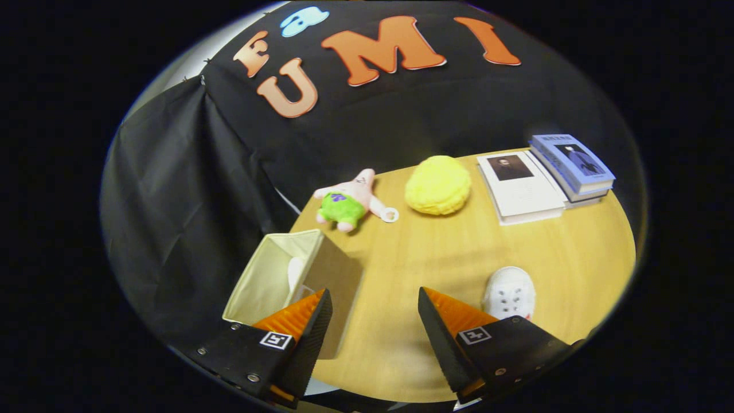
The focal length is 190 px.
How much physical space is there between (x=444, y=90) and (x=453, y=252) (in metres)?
0.580

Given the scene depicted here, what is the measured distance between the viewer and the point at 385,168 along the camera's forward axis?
80.5 cm

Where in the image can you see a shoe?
(296, 273)

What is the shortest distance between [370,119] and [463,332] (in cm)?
75.1

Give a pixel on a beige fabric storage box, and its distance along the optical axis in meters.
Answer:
(269, 275), 0.395 meters

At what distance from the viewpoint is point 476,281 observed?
0.908 ft

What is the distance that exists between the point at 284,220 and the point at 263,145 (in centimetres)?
51.7

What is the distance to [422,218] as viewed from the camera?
1.498ft

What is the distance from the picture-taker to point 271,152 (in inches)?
33.56

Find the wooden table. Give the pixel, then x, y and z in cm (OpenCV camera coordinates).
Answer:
(459,246), at (17.8, 7.6, 35.2)

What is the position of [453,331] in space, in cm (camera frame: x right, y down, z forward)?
(4.3, 7.2, 7.5)

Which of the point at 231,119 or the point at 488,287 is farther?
the point at 231,119

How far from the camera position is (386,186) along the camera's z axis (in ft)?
2.112

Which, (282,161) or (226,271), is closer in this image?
(226,271)

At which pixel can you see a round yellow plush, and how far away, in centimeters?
(437, 184), 37.5 centimeters

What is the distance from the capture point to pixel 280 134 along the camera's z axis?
76.5cm

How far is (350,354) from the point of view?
0.251 meters

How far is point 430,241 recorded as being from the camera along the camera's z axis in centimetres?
39.5

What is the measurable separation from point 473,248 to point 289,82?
92.4 centimetres

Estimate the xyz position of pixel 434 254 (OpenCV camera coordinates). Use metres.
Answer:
(0.128, 0.096, 0.363)

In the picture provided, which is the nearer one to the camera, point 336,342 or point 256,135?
point 336,342
